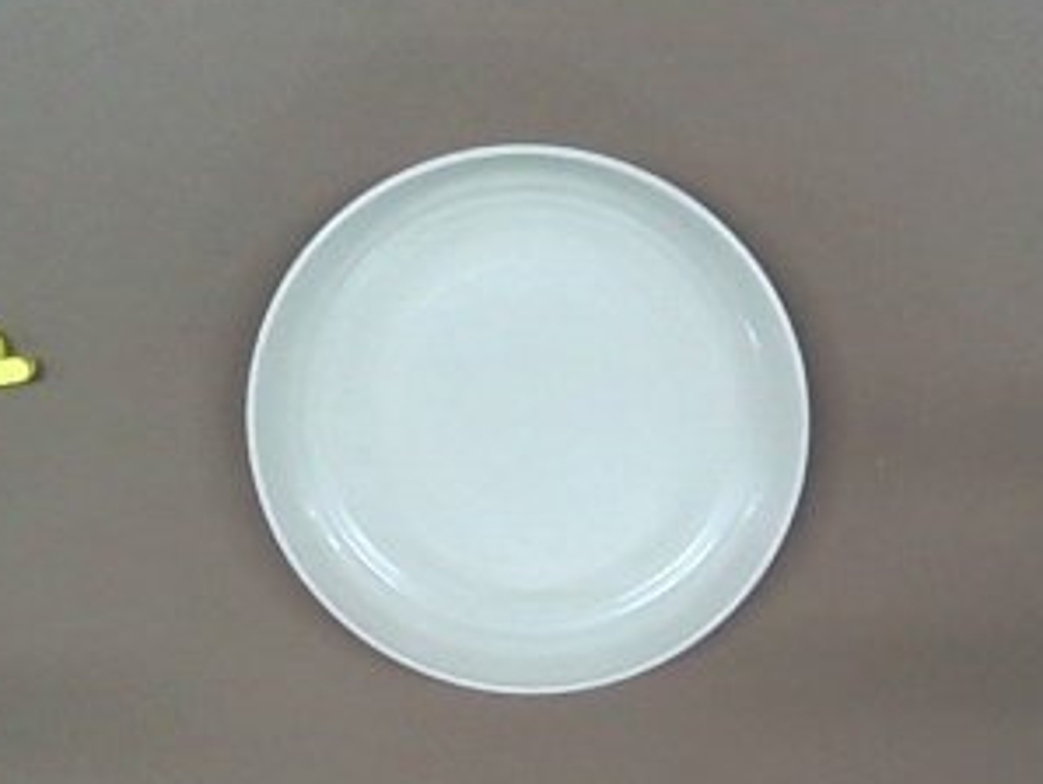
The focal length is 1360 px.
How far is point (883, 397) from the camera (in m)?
0.504
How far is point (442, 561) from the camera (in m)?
0.513
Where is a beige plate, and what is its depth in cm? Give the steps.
Pixel: (530, 414)
Edges: (246, 420), (810, 420)
Apparent span = 810 - 246 = 564 px
Physical span: about 19.9 cm
Distance = focal length * physical span / apparent span = 1360 * 19.9 / 564 = 48.0 cm
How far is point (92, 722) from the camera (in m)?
0.538
